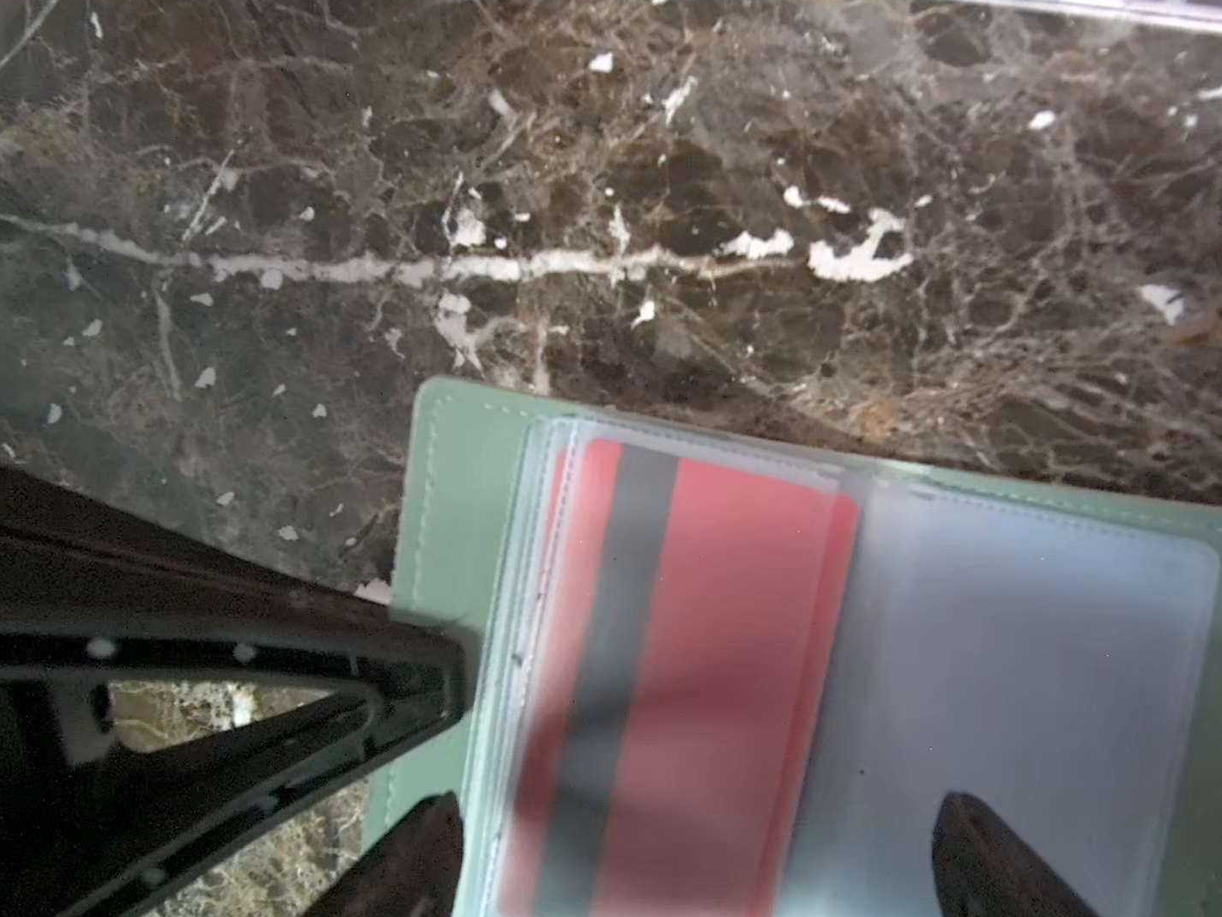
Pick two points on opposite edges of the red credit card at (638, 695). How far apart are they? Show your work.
True size ≈ 5.6 cm
Edges: (537, 674), (812, 731)
Size in the image = √((812 − 537)² + (731 − 674)²) = 281 px
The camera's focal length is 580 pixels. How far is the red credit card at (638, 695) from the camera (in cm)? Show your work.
Depth = focal length × true size ÷ size in the image = 580 × 5.6 ÷ 281 = 11.6 cm
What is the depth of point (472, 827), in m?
0.118
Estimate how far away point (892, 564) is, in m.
0.113
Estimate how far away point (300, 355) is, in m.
0.165
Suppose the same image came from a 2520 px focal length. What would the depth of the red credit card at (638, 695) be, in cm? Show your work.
Depth = focal length × true size ÷ size in the image = 2520 × 5.6 ÷ 281 = 50.2 cm
